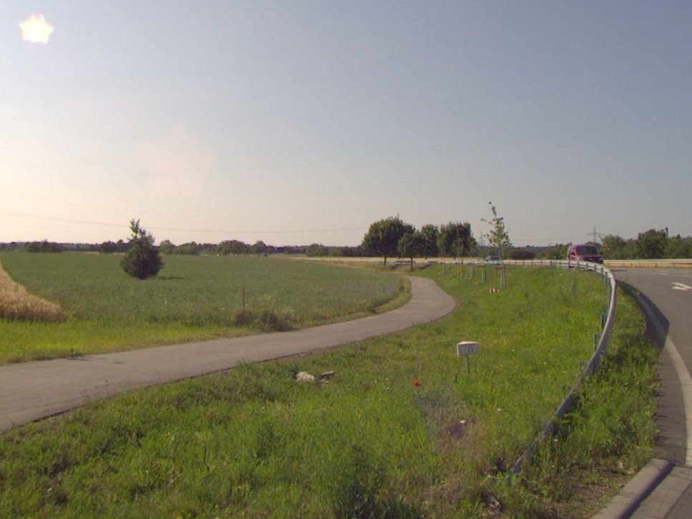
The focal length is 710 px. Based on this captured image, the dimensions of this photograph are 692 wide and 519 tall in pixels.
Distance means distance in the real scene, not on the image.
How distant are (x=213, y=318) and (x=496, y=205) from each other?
33352mm

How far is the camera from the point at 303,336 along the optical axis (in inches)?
729

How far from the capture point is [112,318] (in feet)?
68.3

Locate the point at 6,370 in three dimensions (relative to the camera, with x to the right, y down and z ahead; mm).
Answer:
(-5280, 1671, 10486)

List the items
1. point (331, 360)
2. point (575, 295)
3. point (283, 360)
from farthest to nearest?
point (575, 295), point (331, 360), point (283, 360)

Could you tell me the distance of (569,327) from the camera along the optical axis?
13.2m

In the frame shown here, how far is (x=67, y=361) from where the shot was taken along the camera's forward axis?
38.3 ft

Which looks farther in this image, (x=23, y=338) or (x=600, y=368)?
(x=23, y=338)

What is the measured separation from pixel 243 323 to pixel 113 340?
6.55 meters

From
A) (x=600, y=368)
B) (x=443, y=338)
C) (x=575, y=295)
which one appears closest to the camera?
(x=600, y=368)

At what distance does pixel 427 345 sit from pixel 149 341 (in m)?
6.55

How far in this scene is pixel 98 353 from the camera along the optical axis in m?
13.1

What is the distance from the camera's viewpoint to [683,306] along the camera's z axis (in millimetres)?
18600

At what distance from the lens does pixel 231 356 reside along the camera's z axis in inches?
510

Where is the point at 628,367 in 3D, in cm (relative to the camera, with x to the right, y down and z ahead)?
(321, 119, 875)

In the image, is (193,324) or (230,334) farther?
(193,324)

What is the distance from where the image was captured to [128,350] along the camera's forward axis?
1366cm

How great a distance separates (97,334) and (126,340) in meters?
1.38

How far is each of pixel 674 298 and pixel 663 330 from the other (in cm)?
815

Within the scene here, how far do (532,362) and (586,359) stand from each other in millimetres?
635

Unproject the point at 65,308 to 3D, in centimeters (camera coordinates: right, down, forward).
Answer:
(-899, 153, 2174)

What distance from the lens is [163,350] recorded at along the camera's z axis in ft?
45.8

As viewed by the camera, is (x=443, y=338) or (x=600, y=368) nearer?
(x=600, y=368)
